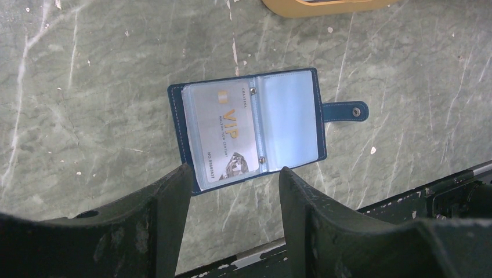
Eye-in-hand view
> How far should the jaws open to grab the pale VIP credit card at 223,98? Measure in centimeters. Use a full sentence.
The pale VIP credit card at 223,98 measures 5.2 centimeters across.
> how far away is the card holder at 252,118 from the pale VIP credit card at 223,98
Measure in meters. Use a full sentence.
The segment joining the pale VIP credit card at 223,98 and the card holder at 252,118 has a length of 0.034 meters.
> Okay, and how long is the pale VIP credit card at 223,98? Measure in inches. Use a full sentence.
In the real world, the longest dimension of the pale VIP credit card at 223,98 is about 3.5 inches.
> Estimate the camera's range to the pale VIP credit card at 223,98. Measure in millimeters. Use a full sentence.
The pale VIP credit card at 223,98 appears at a camera distance of 228 millimeters.
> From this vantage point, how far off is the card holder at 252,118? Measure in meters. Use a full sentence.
The card holder at 252,118 lies at roughly 0.241 meters from the camera.
